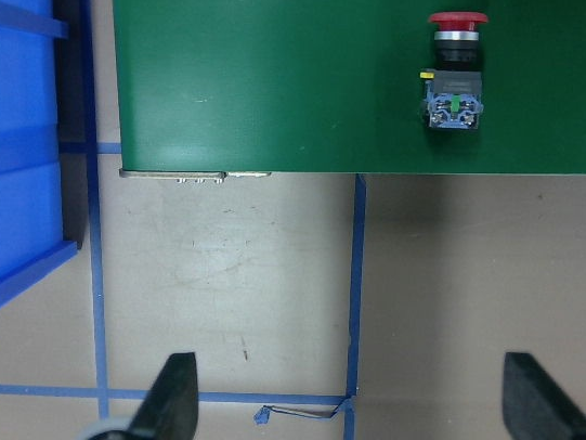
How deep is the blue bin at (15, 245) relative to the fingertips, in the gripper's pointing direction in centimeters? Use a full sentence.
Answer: For the fingertips to be even with the blue bin, the arm must advance 21.7 centimeters.
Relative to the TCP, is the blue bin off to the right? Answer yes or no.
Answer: No
